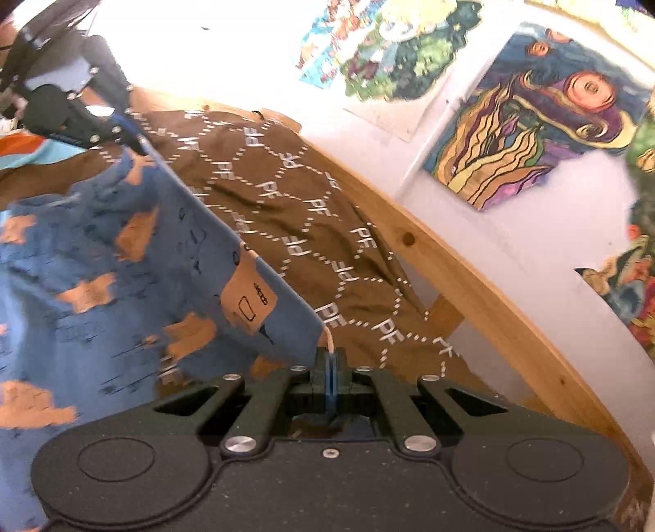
proximity winner the spot at pixel (x=342, y=225) vs the spot at pixel (x=249, y=41):
The spot at pixel (x=342, y=225).
proximity winner the spot at pixel (x=125, y=304) vs the bedspread at (x=310, y=213):
The spot at pixel (x=125, y=304).
proximity winner the spot at pixel (x=447, y=397) vs the curved wooden bed rail at (x=470, y=278):
The spot at pixel (x=447, y=397).
proximity winner the spot at pixel (x=289, y=100) vs the spot at pixel (x=270, y=189):
The spot at pixel (x=270, y=189).
